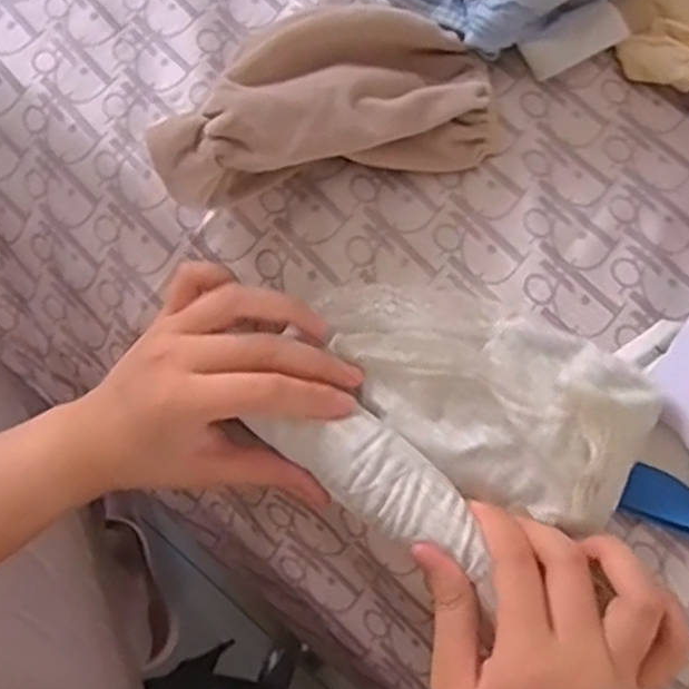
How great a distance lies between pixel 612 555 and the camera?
34.9 centimetres

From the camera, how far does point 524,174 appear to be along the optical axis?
0.415 metres

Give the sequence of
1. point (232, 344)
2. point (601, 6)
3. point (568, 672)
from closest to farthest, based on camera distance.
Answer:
1. point (568, 672)
2. point (232, 344)
3. point (601, 6)

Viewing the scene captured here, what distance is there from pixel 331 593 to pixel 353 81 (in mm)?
273

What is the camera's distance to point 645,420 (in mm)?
351

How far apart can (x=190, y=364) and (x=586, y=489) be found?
0.185 metres

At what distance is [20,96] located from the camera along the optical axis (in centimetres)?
42.5

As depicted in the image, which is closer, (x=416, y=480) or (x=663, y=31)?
(x=416, y=480)

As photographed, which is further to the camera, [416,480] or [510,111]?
[510,111]

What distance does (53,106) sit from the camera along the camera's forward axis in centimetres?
42.2

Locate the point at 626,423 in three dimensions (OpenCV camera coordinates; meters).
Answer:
(0.122, 0.034, 0.349)

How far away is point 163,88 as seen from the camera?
424 mm

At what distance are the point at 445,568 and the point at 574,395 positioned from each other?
9.4 centimetres

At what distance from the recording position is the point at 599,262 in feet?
1.328

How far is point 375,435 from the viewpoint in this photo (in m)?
0.378

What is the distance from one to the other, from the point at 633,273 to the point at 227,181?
8.37 inches

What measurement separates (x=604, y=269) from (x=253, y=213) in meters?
0.183

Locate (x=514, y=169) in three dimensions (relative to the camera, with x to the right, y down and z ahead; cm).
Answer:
(9.1, -9.3, 41.5)

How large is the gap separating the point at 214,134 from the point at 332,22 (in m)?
0.084

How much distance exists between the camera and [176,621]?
83.1 centimetres

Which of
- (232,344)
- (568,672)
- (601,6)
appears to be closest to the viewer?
(568,672)

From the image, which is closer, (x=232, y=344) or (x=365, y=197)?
(x=232, y=344)

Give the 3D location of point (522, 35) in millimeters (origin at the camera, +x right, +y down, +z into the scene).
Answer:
(94, -163, 405)
